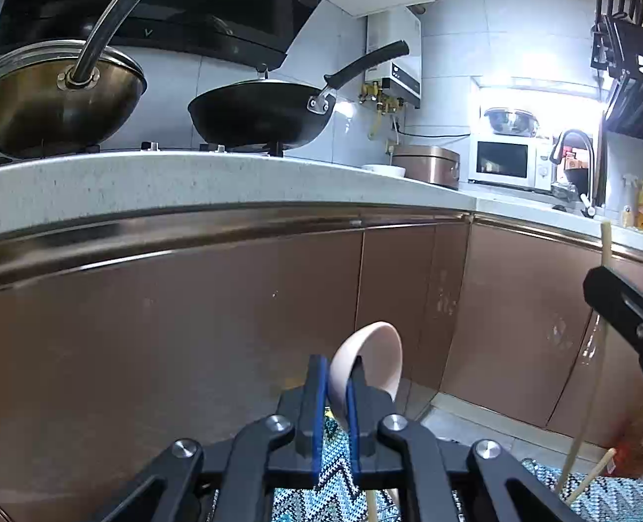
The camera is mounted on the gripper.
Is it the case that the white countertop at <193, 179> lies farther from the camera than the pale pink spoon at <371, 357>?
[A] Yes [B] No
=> A
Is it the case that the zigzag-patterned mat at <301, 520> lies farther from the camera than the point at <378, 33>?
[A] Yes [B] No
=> B
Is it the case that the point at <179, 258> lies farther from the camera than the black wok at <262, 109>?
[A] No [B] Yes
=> A
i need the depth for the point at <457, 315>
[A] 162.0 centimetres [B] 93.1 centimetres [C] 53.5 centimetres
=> B
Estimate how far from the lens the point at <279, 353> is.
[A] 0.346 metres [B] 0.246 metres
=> A
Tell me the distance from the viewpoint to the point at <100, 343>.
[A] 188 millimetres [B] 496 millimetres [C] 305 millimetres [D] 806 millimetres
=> A
